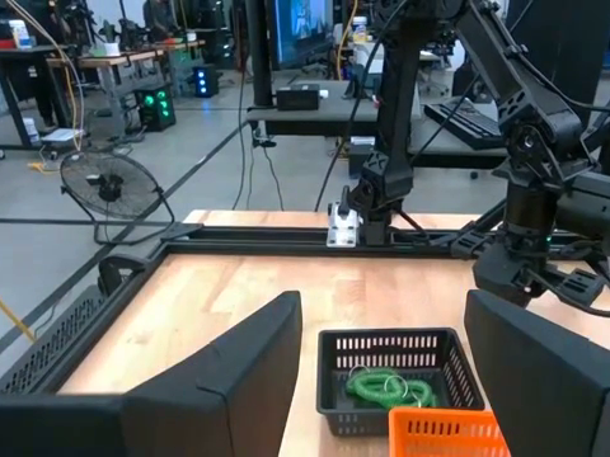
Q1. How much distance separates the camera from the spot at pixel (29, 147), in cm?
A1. 412.0 centimetres

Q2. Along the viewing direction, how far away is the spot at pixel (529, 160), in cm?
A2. 40.8 centimetres

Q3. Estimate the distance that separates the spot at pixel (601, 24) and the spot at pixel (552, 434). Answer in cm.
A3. 445.6 centimetres

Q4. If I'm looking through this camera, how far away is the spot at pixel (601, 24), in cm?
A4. 329.3 centimetres

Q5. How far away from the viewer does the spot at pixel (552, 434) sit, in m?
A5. 0.065 metres

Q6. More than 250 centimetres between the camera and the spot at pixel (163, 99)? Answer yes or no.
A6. yes

